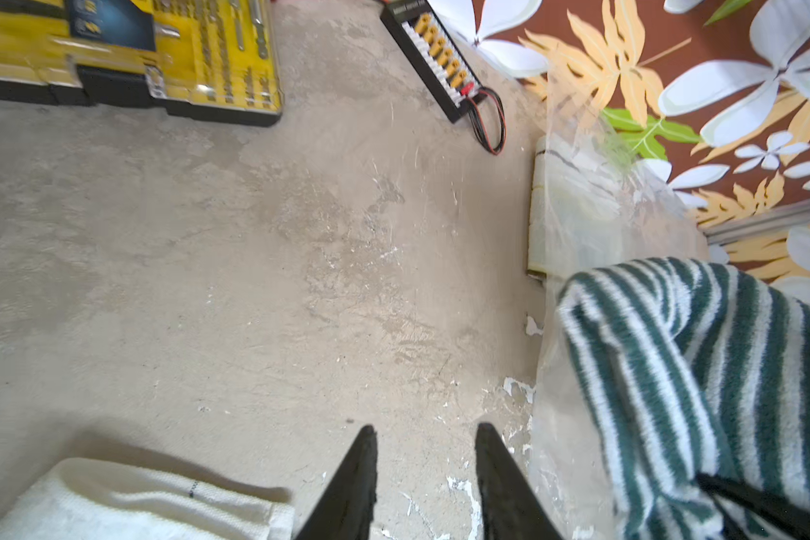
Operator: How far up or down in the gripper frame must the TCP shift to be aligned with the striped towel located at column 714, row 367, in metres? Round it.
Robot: 0.05 m down
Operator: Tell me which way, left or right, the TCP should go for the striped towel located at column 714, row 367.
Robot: Right
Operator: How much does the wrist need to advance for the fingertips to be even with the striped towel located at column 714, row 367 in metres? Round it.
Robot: 0.08 m
